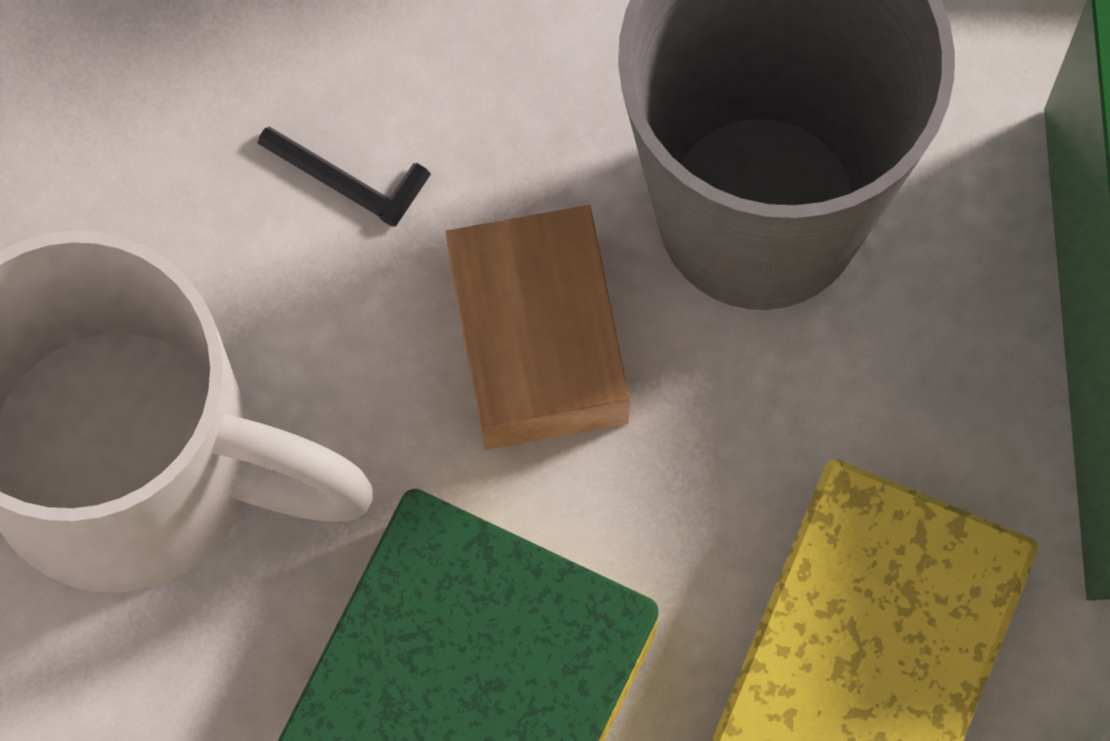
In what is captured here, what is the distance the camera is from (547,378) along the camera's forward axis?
0.840 m

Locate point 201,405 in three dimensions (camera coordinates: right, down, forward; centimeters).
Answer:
(-9.2, 0.9, 85.9)

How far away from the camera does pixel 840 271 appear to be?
858 millimetres

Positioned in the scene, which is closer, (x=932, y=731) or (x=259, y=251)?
(x=932, y=731)

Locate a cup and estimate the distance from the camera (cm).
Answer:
(779,131), 87.9 cm

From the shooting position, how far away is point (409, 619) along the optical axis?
81.9 centimetres

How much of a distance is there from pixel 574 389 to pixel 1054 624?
13.7cm

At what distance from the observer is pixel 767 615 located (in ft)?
2.685

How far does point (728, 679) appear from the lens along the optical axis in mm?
843

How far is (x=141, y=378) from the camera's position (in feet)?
2.826

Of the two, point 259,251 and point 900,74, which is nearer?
point 900,74

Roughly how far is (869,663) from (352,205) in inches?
7.34

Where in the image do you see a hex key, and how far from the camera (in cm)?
(347, 181), 87.4 cm

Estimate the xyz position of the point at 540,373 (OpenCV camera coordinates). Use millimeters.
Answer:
(-4, 1, 840)

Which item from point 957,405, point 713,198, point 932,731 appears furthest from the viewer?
point 957,405

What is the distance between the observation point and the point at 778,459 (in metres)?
0.859

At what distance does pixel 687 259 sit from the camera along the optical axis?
844 millimetres

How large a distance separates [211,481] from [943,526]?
0.596 feet

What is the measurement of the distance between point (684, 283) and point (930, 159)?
0.074 meters
